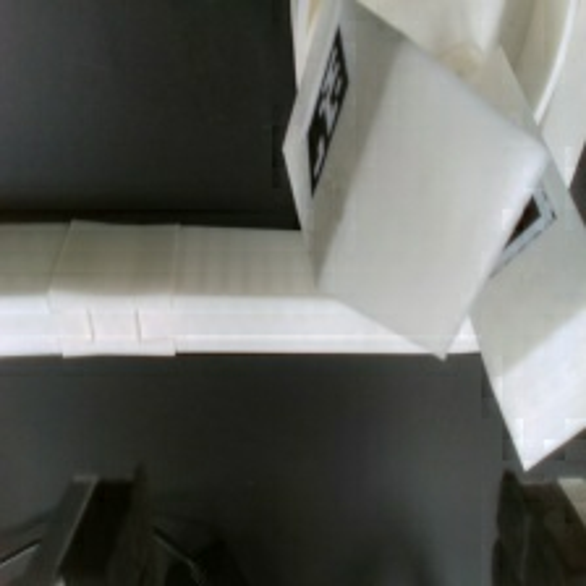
The estimated depth of the spot at pixel (153, 247) from the camera is 7.7 inches.
The depth of the spot at pixel (466, 364) is 10.3 inches.
Judging by eye, the spot at pixel (370, 542) is 13.1 inches from the camera.
